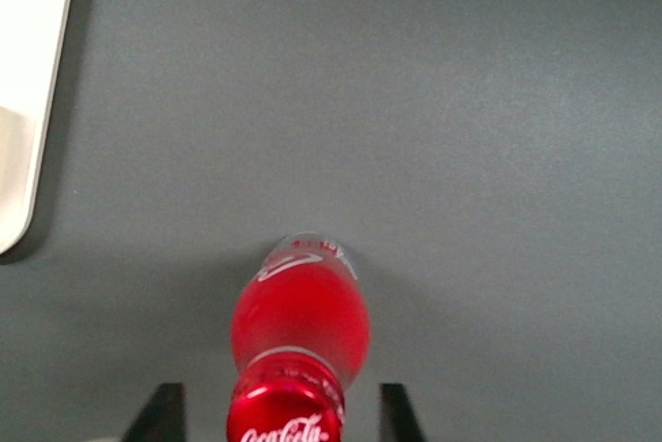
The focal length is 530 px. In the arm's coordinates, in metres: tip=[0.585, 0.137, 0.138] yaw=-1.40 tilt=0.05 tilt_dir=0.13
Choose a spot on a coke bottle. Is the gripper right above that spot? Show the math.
Coke bottle: pixel (299, 350)
Where the gripper would land: (275, 406)
Gap right in the image ~ 0.008 m
Gap up in the image ~ 0.023 m
Image right, in the arm's axes = (cos(yaw), sin(yaw)) = (cos(-1.40), sin(-1.40)) = (0.170, -0.985)
Image up, in the arm's axes = (-sin(yaw), cos(yaw)) = (0.985, 0.170)
Move = gap right * image right + gap up * image up = 0.008 * (0.170, -0.985) + 0.023 * (0.985, 0.170) = (0.024, -0.004) m
New position = tip + move = (0.585, 0.137) + (0.024, -0.004) = (0.609, 0.133) m
Distance to move = sqrt(0.024**2 + (-0.004)**2) = 0.024 m
Lined up (within 0.02 m)? 0.024 >= 0.02, so no
